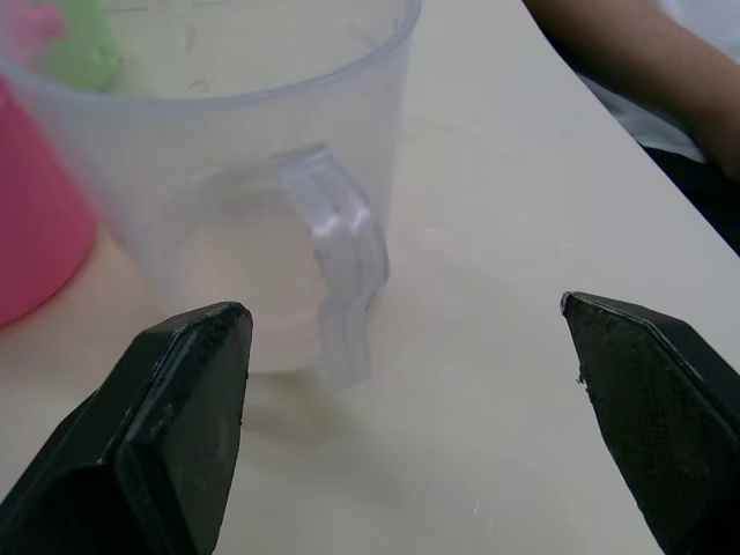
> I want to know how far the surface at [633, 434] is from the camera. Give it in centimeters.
roughly 7.4 centimeters
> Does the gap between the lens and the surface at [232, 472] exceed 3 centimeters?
yes
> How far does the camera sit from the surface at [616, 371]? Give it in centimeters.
roughly 7.9 centimeters
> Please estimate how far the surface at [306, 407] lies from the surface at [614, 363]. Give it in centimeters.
roughly 9.1 centimeters
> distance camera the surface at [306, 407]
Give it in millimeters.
roughly 140 millimeters
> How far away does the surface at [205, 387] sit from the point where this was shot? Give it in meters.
roughly 0.068 meters
